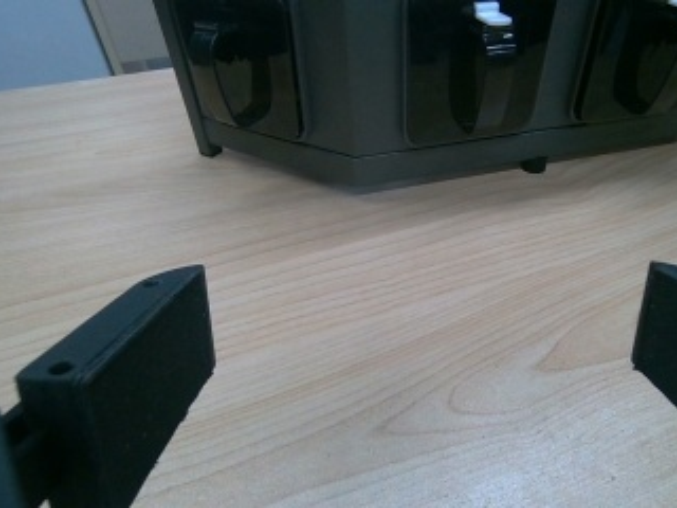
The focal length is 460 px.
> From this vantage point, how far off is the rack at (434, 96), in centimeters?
25.8 centimeters
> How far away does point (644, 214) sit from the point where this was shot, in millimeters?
258 millimeters
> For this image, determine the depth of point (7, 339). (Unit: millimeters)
223 millimeters
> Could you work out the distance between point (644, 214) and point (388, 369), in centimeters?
18.8 centimeters
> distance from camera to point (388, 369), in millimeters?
192 millimeters
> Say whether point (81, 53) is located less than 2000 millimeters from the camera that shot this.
yes
